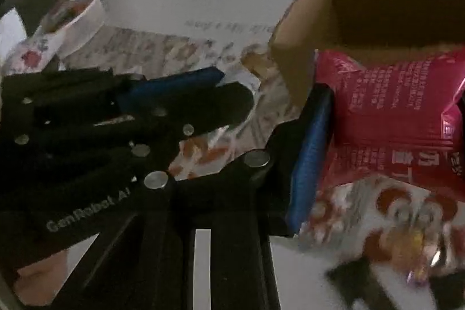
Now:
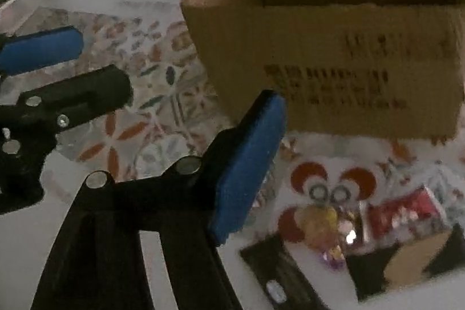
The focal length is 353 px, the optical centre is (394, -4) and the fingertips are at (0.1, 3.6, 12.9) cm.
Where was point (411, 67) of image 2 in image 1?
out of view
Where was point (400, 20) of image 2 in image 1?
out of view
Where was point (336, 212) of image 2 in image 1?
[421, 235]
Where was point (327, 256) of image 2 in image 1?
[411, 276]
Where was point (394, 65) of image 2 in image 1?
out of view
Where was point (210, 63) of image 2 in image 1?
[295, 91]
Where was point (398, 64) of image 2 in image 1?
out of view
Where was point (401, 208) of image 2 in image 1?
out of view
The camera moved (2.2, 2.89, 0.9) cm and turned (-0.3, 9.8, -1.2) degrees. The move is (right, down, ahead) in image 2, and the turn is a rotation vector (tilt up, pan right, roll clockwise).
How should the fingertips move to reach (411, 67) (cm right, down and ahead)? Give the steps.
Match in image 1: out of view, so can't triangulate
Depth by eye ~ 25.6 cm
Right of the camera = (x - centre x) * depth / focal length = (411 - 394) * 25.6 / 353 = 1.2 cm
Down from the camera = (y - centre y) * depth / focal length = (67 - (-4)) * 25.6 / 353 = 5.1 cm
Offset = (right, down, depth) - fingertips = (1.2, 5.1, 25.6) - (0.1, 3.6, 12.9) = (1.1, 1.5, 12.7) cm
Between the fingers? no
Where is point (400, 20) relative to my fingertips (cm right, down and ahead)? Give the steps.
Match in image 1: out of view, so can't triangulate
Depth by eye ~ 23.3 cm
Right of the camera = (x - centre x) * depth / focal length = (400 - 394) * 23.3 / 353 = 0.4 cm
Down from the camera = (y - centre y) * depth / focal length = (20 - (-4)) * 23.3 / 353 = 1.6 cm
Offset = (right, down, depth) - fingertips = (0.4, 1.6, 23.3) - (0.1, 3.6, 12.9) = (0.3, -2.0, 10.4) cm
Between the fingers? no
